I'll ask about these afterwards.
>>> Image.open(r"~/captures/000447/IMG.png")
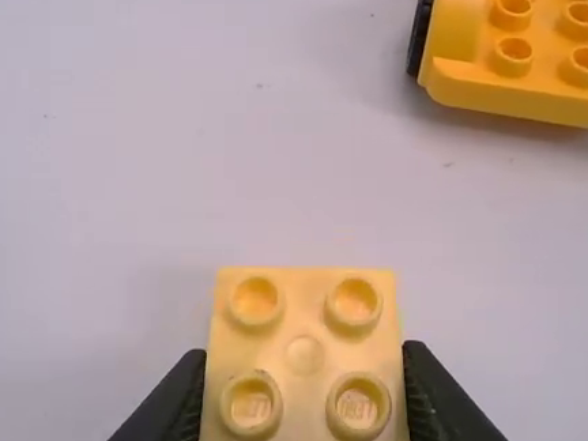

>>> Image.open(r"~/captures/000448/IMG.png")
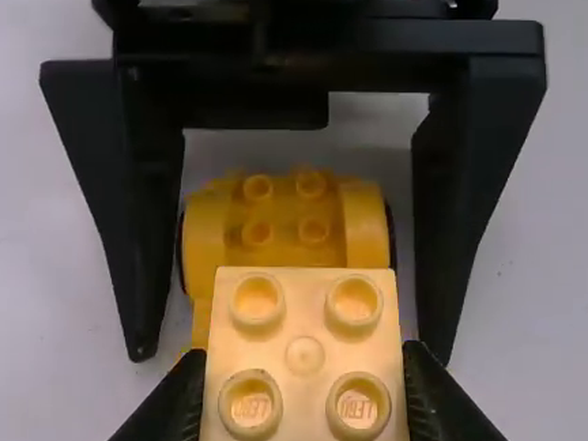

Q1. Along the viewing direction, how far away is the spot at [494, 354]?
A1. 15.5 cm

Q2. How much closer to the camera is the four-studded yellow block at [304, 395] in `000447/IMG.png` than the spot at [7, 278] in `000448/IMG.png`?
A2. 9.0 cm

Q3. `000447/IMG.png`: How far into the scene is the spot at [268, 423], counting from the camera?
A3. 8.1 cm

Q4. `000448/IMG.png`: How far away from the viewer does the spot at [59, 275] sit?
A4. 17.5 cm

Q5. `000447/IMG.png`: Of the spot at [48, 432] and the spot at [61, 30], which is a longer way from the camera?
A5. The spot at [61, 30]

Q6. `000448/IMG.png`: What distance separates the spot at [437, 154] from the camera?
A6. 14.5 cm

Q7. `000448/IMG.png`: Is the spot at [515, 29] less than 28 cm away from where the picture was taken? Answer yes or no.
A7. Yes

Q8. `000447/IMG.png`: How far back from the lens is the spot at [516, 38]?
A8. 11.8 cm

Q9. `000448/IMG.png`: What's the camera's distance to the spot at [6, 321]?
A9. 16.7 cm

